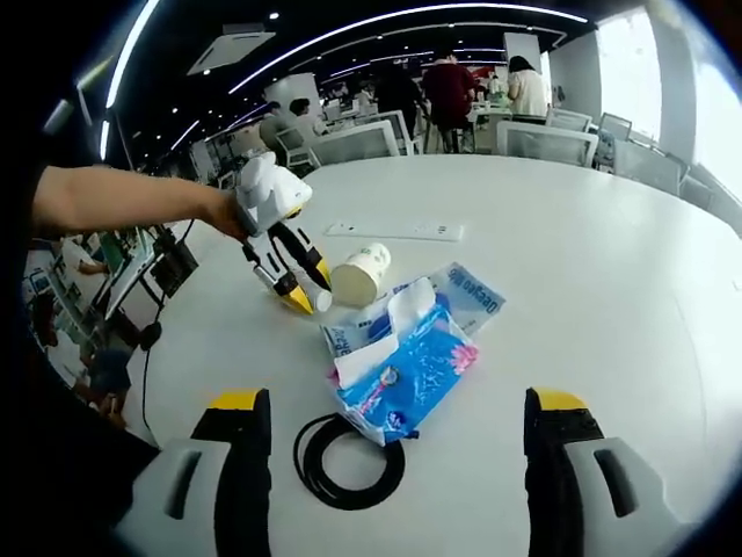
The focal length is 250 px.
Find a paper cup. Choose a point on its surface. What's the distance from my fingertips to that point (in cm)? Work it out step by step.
Where the fingertips would meet: pixel (412, 381), depth ≈ 12.8 cm
Paper cup: pixel (356, 279), depth ≈ 33.8 cm
Ahead = object depth - fingertip depth = 33.8 - 12.8 = 21.0 cm
Right of the fingertips ≈ -6.1 cm
Down from the fingertips ≈ -5.9 cm
Straight-line distance = sqrt(ahead^2 + right^2 + down^2) = sqrt(21.0^2 + (-6.1)^2 + (-5.9)^2) = 22.6 cm
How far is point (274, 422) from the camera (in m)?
0.243
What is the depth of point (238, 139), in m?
3.715
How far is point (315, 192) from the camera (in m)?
0.816
